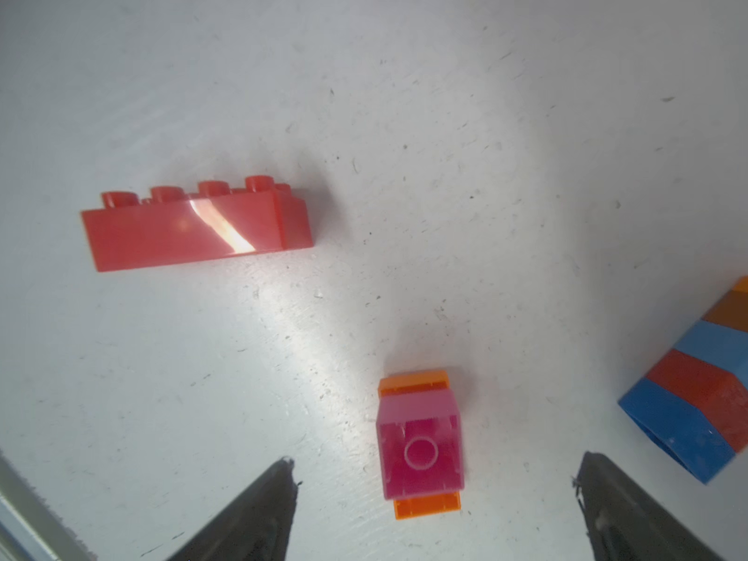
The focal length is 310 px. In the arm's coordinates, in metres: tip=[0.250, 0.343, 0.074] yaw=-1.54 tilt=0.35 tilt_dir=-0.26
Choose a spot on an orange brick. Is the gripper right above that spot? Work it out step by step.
Orange brick: at (428, 506)
Spot straight below the gripper: (422, 425)
Gap right in the image ≈ 0.005 m
Gap up in the image ≈ -0.044 m
Image right, in the arm's axes = (cos(yaw), sin(yaw)) = (cos(-1.54), sin(-1.54)) = (0.031, -1.000)
Image up, in the arm's axes = (-sin(yaw), cos(yaw)) = (1.000, 0.031)
Move = gap right × image right + gap up × image up = 0.005 × (0.031, -1.000) + (-0.044) × (1.000, 0.031) = (-0.044, -0.006) m
Goal = tip + move = (0.250, 0.343) + (-0.044, -0.006) = (0.206, 0.337) m
Distance to move = √((-0.044)² + (-0.006)²) = 0.044 m
Lined up (within 0.02 m)? 0.044 ≥ 0.02, so no
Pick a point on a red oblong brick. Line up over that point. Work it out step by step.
Red oblong brick: at (198, 229)
Spot straight below the gripper: (422, 425)
Gap right in the image ≈ -0.077 m
Gap up in the image ≈ 0.069 m
Image right, in the arm's axes = (cos(yaw), sin(yaw)) = (cos(-1.54), sin(-1.54)) = (0.031, -1.000)
Image up, in the arm's axes = (-sin(yaw), cos(yaw)) = (1.000, 0.031)
Move = gap right × image right + gap up × image up = -0.077 × (0.031, -1.000) + 0.069 × (1.000, 0.031) = (0.067, 0.079) m
Goal = tip + move = (0.250, 0.343) + (0.067, 0.079) = (0.317, 0.422) m
Distance to move = √(0.067² + 0.079²) = 0.104 m
Lined up already (within 0.02 m)? 0.104 ≥ 0.02, so no
